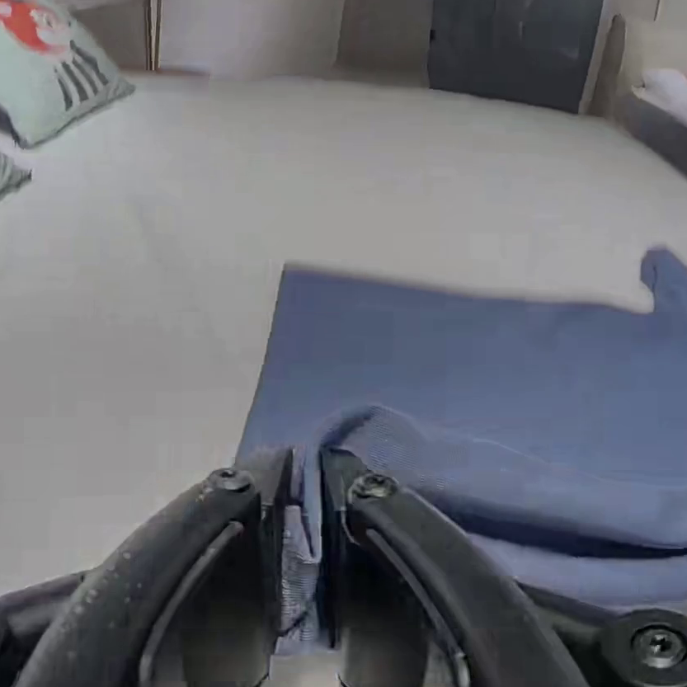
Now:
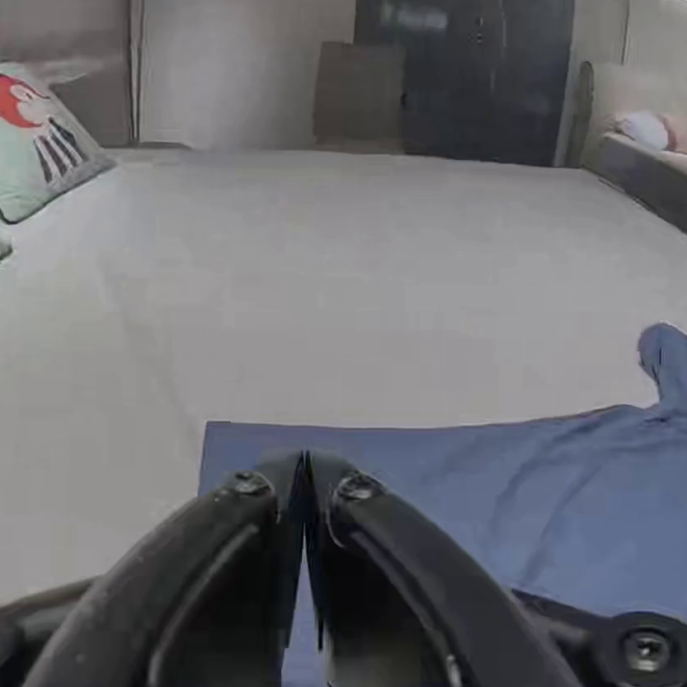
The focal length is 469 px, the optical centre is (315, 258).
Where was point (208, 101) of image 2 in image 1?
[229, 30]
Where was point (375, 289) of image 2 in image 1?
[408, 226]
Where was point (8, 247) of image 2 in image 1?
[27, 173]
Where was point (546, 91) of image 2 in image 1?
[575, 41]
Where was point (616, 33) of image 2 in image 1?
out of view
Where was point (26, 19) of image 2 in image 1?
out of view
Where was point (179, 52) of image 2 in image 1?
out of view
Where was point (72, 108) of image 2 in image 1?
[93, 32]
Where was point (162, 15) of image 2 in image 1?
out of view
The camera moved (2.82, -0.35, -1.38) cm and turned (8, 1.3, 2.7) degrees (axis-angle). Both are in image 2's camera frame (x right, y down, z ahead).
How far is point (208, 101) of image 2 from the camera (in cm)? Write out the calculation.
Same point in image 1: (229, 30)
Lens distortion: too large to triangulate
Depth ≈ 272.7 cm
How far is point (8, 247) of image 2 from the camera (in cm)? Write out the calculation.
Same point in image 1: (27, 173)
Lens distortion: too large to triangulate
Depth ≈ 67.8 cm
